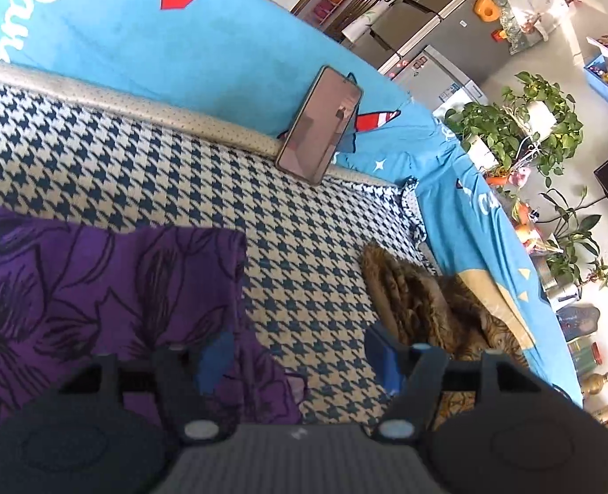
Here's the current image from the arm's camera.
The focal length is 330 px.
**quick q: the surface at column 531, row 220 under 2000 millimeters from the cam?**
Yes.

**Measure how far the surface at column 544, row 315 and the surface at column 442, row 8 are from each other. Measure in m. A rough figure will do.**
1.77 meters.

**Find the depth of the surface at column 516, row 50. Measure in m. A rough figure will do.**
1.49 meters.

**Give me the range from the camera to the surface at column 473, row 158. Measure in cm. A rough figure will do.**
121 centimeters.

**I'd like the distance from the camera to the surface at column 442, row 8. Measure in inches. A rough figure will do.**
54 inches.

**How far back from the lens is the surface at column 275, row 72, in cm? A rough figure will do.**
36 centimeters.

